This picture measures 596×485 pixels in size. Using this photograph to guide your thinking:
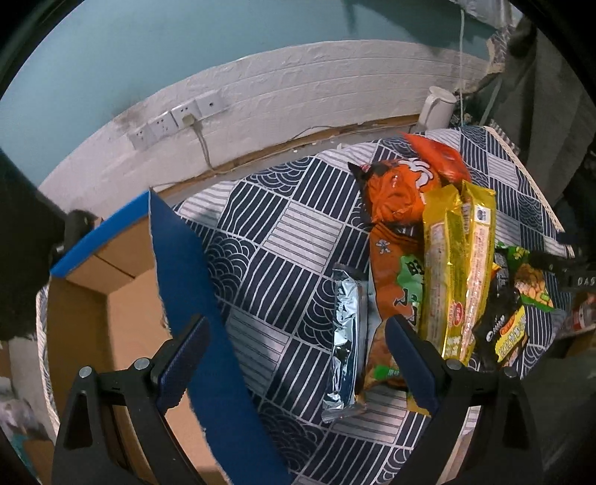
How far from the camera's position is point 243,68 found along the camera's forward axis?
50.3 cm

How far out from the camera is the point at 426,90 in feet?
2.302

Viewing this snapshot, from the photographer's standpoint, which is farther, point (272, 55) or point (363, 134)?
point (363, 134)

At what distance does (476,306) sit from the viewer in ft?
0.522

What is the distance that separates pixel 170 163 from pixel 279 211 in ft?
2.206

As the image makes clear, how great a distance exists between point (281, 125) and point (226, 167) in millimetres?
265

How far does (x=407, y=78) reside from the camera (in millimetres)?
642

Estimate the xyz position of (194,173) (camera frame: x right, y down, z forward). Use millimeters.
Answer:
(-396, -304, 791)

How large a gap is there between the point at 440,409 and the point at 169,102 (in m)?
0.803

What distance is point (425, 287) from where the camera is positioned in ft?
0.598

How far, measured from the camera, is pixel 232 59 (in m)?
0.464

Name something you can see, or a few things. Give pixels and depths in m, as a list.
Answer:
- brown cardboard box [123,310]: 0.255 m
- orange bag [395,194]: 0.206 m
- navy-and-white patchwork tablecloth [298,239]: 0.261 m
- slim silver foil wrapper [345,336]: 0.191 m
- white kettle [436,106]: 0.620 m

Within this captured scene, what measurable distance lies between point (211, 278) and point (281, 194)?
0.442ft

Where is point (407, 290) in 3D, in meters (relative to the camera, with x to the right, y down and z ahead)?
(0.101, 0.035, 0.189)

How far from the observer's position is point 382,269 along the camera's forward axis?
20.5 cm

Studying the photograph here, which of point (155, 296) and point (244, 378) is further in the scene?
point (155, 296)

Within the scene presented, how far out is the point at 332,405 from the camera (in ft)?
0.537
